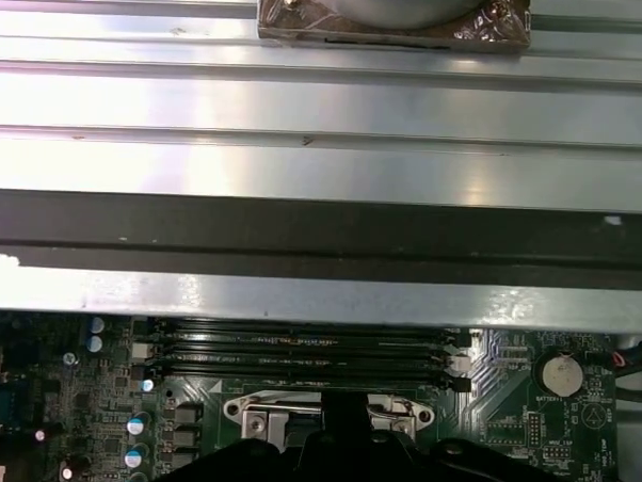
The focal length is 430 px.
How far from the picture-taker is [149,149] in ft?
0.808

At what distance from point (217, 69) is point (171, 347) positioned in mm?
161

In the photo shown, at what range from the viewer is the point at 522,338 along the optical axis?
21.1cm

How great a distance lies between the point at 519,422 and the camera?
0.206 metres

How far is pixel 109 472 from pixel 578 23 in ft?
1.182

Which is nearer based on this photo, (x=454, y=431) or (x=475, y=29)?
(x=454, y=431)

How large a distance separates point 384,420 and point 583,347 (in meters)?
0.107

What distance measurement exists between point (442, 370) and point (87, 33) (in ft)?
0.911

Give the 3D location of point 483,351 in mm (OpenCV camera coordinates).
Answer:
(81, 55, 210)

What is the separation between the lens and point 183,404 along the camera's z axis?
0.203m

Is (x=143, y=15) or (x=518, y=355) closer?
(x=518, y=355)

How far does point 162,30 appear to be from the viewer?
0.254 m

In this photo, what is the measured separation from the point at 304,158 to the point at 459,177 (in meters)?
0.090

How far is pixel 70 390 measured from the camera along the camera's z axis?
8.04 inches

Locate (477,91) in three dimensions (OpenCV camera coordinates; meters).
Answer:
(0.093, -0.089, 0.252)

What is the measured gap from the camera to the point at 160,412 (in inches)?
8.01

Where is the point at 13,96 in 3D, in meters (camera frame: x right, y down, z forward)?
(-0.182, -0.085, 0.247)

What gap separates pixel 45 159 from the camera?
9.56 inches

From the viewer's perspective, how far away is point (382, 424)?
19.9 centimetres

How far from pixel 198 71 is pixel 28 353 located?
17.7 centimetres
